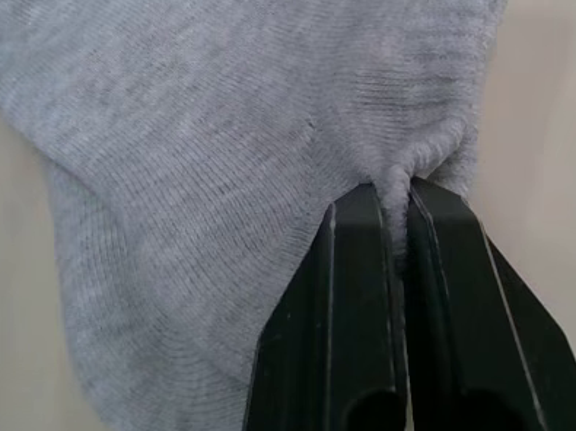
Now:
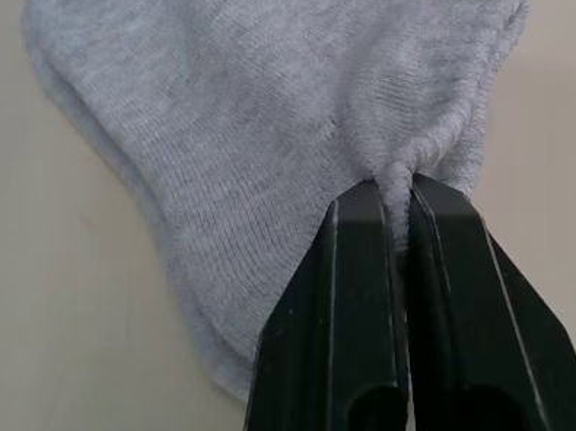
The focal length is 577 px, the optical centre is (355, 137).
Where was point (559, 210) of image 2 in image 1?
[503, 228]
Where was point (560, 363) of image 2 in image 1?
on the gripper
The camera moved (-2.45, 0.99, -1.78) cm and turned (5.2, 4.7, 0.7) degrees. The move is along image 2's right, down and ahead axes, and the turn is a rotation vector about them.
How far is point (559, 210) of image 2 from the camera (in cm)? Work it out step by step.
Same point in image 1: (503, 228)
Lens distortion: small
Corrected for the turn = (503, 228) rotated by (-5.2, -4.7, -0.7) degrees = (457, 279)
Disparity in x = 457 - 559 = -102 px
Pixels from centre = 457 - 355 = 102 px
Depth = (focal length * move right - pixels from centre * move ahead) / disparity = (577 * (-2.45) - 102 * (-1.78)) / (-102) = (-1413.65 - (-181.56)) / (-102) = -1232.09 / (-102) = 12.1 cm
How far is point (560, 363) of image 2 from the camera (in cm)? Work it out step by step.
Same point in image 1: it moves with the camera, so can't triangulate
Estimated depth: about 6.0 cm
